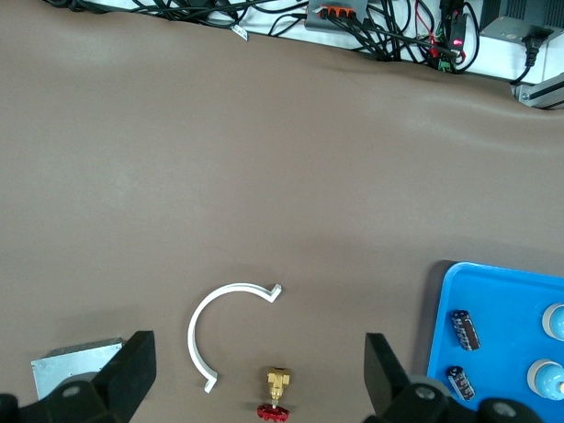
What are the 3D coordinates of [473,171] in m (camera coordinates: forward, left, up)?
(0.618, -0.334, 0.070)

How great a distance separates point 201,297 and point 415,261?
14.31 inches

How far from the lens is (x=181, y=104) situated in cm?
57.3

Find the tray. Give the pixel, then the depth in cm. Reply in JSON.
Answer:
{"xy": [504, 305], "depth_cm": 61.8}

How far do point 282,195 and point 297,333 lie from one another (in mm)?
229

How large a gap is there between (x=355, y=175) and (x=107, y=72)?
1.411 ft

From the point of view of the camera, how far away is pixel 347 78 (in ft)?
1.969

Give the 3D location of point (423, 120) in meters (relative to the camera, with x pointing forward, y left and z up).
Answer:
(0.611, -0.244, 0.155)

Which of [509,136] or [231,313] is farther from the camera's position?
[509,136]

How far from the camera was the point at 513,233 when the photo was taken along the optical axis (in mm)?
624

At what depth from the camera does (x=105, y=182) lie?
0.560 metres

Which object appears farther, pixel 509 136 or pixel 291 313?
pixel 509 136

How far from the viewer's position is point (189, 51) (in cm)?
57.6

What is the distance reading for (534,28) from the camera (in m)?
0.591

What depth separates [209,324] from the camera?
57.2 centimetres

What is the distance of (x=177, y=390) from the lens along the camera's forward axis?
22.27 inches

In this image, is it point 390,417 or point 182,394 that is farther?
point 182,394

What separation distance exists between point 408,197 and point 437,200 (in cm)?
5.3
